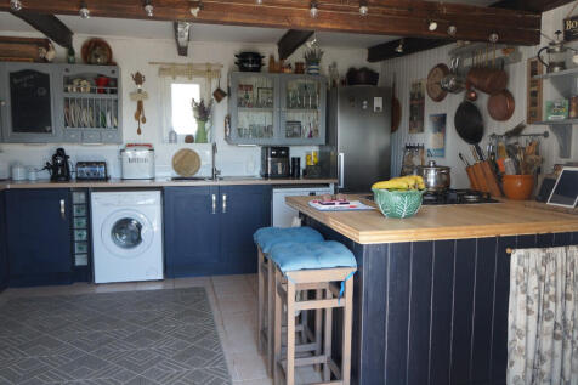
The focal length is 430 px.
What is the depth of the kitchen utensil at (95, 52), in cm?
420.6
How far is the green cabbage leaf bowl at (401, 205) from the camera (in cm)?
216.1
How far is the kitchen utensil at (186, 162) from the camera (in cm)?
460.2
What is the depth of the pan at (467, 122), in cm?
330.6
